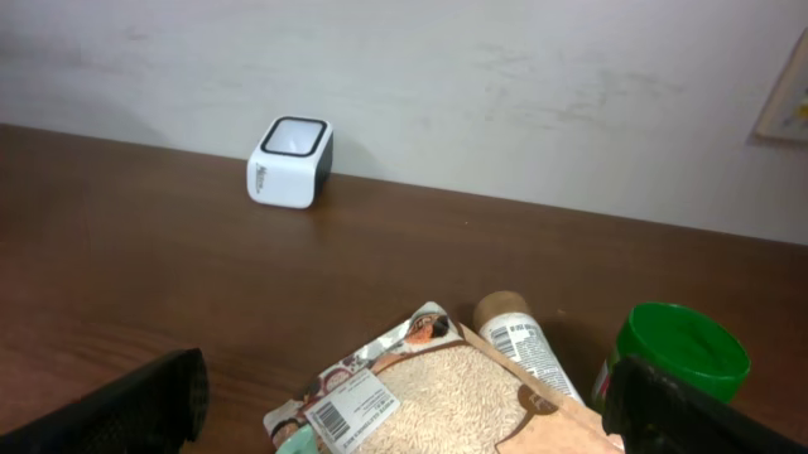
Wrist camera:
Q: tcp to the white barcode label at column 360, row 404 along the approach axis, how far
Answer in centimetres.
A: The white barcode label at column 360, row 404: 11.7 cm.
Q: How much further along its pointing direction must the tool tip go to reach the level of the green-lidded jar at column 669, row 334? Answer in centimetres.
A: Roughly 13.0 cm.
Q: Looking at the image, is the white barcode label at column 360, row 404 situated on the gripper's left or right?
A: For the white barcode label at column 360, row 404, it's left.
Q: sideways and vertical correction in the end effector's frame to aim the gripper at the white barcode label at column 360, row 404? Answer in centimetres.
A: You'd move 2.6 cm to the left and 14.0 cm down.
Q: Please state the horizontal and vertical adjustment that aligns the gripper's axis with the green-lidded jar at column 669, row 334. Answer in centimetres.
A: The sideways and vertical offset from the gripper's axis to the green-lidded jar at column 669, row 334 is 16.6 cm to the right and 9.4 cm down.
